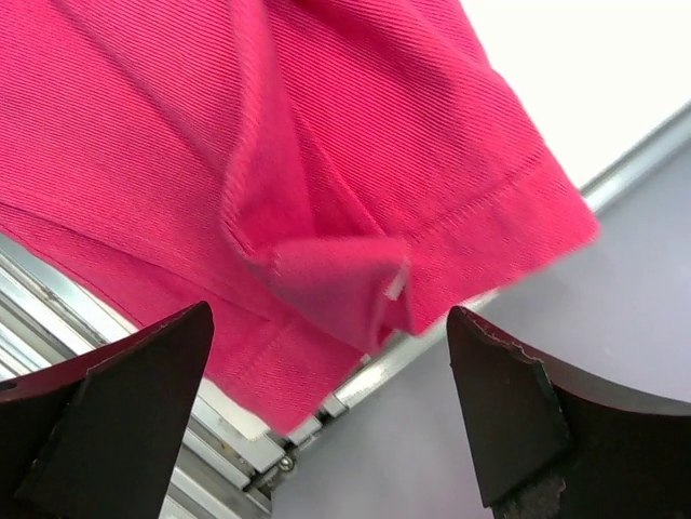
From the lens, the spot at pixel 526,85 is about 19.3 cm away.
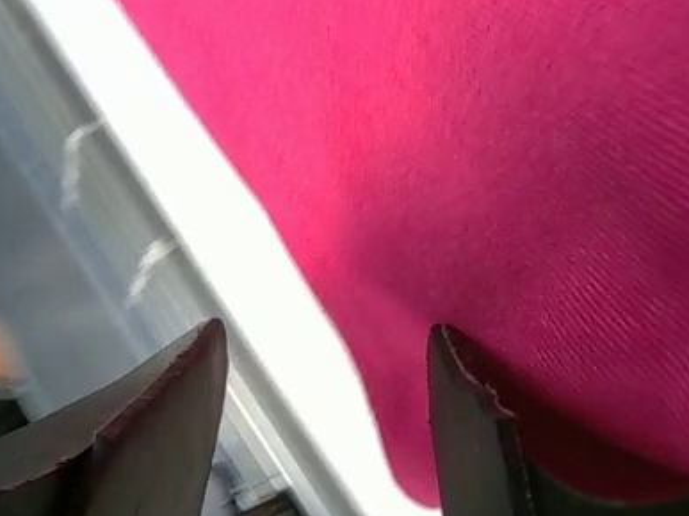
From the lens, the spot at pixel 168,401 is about 11.0 cm away.
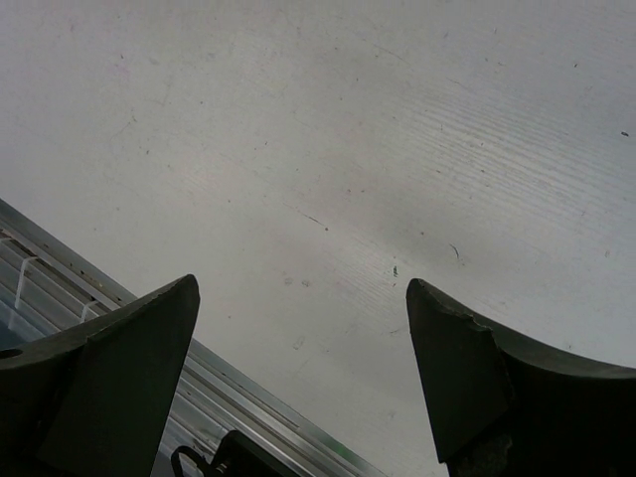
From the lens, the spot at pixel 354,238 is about 29.7 cm away.
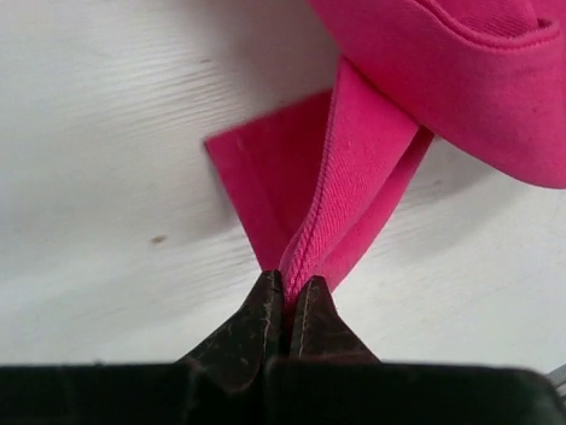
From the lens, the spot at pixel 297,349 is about 8.6 cm away.
